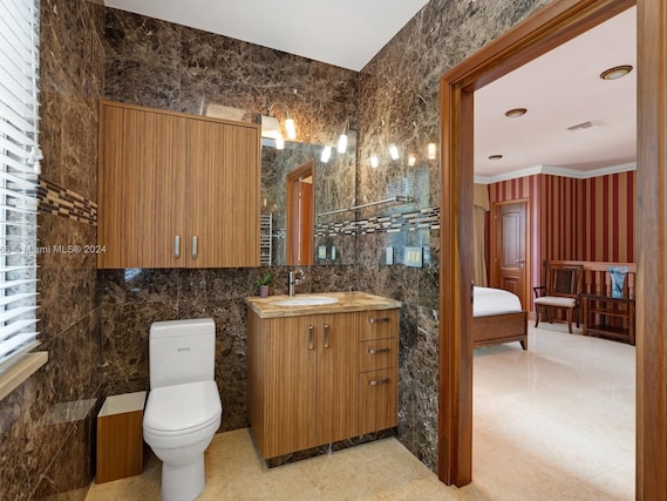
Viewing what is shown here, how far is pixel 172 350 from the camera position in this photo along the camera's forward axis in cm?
204

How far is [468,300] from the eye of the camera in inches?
74.3

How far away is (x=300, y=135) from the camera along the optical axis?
2.62 meters

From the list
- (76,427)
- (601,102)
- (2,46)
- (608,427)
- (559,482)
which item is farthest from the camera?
(601,102)

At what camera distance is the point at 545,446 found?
2195mm

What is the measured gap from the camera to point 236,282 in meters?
2.39

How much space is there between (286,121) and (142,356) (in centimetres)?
193

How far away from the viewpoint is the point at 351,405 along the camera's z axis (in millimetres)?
2089

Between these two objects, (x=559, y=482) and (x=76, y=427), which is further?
(x=559, y=482)

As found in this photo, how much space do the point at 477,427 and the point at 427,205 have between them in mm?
1691

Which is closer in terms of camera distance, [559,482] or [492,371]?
[559,482]

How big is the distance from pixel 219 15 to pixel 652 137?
2.36 meters

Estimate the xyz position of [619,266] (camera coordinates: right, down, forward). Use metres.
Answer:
(4.18, 0.24, 4.90)

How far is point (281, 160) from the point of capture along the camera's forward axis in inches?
99.5

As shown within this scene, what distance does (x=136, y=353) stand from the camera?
84.5 inches

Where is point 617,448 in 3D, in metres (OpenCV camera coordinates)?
(1.82, 1.27, 2.15)

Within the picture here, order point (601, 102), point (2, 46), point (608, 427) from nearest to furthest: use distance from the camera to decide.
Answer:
1. point (2, 46)
2. point (608, 427)
3. point (601, 102)

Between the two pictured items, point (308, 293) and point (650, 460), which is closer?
point (650, 460)

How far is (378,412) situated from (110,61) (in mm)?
2811

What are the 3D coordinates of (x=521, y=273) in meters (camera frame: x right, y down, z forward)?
(3.49, 0.44, 6.23)

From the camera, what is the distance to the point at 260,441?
6.27 ft

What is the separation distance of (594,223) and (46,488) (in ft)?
25.5

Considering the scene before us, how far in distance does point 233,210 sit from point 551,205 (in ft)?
19.7
